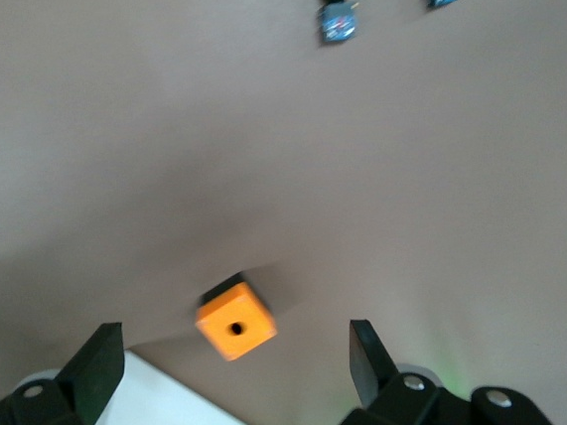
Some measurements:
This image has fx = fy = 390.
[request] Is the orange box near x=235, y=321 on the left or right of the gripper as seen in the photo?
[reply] left
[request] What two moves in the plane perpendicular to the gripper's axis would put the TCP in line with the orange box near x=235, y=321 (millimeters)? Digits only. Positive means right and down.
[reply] [-19, 152]
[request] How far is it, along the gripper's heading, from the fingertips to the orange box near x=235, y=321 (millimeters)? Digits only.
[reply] 321
